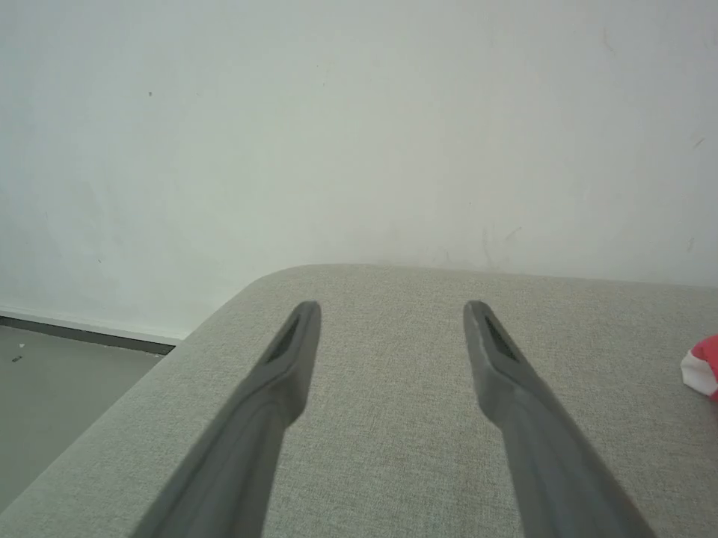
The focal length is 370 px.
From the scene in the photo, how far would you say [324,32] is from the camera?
1.505ft

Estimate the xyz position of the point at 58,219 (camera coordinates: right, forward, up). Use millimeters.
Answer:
(-621, 823, 104)

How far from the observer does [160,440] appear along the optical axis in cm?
27.6

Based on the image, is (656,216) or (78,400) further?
(78,400)

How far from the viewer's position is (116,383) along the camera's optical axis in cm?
95.9

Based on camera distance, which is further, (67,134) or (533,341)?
(67,134)

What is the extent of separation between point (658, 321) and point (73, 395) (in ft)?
3.858

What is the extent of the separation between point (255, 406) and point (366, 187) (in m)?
0.500

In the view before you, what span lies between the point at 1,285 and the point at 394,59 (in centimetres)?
121.4

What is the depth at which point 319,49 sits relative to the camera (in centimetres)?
47.2

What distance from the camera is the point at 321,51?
472 mm

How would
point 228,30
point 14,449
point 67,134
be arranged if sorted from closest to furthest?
point 228,30
point 67,134
point 14,449

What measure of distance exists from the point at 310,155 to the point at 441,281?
29.1cm

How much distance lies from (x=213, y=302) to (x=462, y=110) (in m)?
0.625

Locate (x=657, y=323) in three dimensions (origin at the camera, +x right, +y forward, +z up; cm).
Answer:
(24.8, 27.8, -4.7)

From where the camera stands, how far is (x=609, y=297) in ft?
1.065

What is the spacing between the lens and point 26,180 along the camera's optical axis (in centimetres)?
79.4

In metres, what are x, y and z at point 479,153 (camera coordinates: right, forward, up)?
(0.157, 0.467, 0.152)

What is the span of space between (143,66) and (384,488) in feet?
2.133

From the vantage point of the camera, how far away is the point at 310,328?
0.308ft

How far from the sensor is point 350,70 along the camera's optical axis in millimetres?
472

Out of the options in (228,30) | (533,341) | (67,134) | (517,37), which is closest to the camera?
(533,341)

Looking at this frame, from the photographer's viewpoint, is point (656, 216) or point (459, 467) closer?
point (459, 467)
